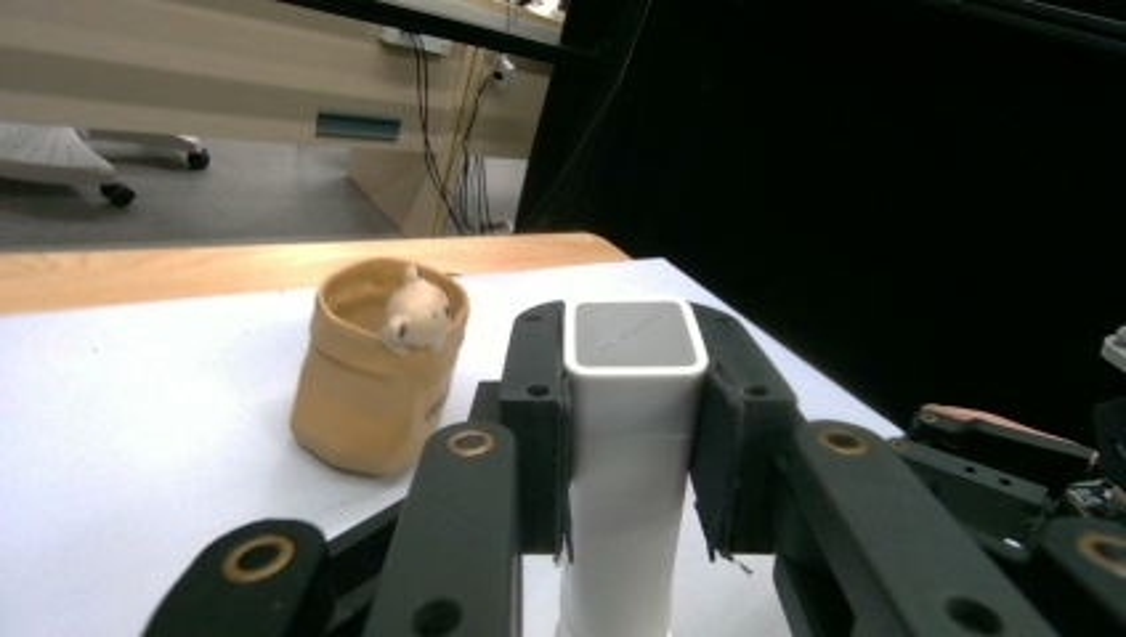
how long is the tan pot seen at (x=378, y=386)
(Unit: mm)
107
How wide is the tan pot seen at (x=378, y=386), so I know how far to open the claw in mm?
63
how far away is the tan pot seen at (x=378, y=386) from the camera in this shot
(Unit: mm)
248
